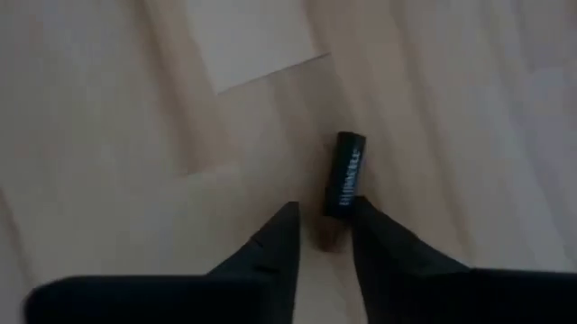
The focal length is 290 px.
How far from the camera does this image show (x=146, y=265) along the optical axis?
0.097 metres

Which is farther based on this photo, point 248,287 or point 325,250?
point 325,250

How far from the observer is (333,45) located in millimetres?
85

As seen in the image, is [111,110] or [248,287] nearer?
[248,287]

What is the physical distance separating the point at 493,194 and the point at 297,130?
61mm

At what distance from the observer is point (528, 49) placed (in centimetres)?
8.2

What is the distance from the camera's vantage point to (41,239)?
0.099 m

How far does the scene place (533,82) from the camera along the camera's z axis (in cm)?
8.2

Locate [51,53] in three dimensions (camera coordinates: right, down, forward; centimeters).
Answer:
(-7.6, -3.5, 9.2)

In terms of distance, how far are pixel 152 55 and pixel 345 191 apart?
0.236ft

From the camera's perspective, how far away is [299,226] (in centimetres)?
8.9

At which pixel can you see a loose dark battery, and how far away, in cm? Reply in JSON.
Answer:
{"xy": [347, 171], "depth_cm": 8.6}

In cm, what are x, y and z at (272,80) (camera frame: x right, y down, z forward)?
(-0.5, -2.5, 8.8)

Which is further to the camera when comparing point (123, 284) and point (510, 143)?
point (510, 143)

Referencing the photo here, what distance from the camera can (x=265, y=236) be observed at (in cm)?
7.6

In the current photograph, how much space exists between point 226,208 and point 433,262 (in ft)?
0.196

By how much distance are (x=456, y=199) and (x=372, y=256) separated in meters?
0.033

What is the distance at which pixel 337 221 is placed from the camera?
0.091 meters
